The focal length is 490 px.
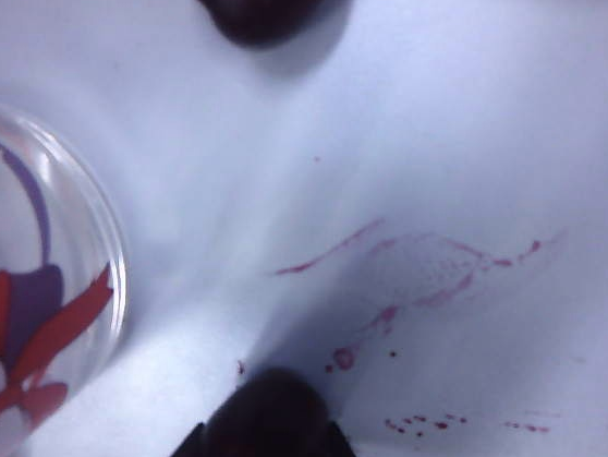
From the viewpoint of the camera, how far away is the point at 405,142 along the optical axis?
3.66 inches

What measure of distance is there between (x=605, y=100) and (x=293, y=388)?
79 mm

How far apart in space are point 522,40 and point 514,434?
2.97 inches

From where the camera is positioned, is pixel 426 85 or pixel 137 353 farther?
pixel 137 353

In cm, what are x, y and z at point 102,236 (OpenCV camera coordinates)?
(-4.0, 0.2, 9.9)

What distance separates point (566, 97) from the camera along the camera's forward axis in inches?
3.39

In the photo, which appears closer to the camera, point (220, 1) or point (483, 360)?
point (220, 1)

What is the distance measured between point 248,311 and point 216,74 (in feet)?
0.160

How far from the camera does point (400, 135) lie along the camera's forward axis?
0.093 metres

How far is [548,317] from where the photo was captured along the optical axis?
0.307ft

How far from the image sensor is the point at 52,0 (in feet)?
0.333

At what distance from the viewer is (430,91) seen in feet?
0.296

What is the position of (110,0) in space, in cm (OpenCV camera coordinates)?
(-3.8, -4.5, 9.9)

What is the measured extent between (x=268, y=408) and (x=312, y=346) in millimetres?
16

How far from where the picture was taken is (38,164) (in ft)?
0.302

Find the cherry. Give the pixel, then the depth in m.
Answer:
[266,431], 0.092 m

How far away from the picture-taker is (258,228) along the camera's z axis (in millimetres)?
102
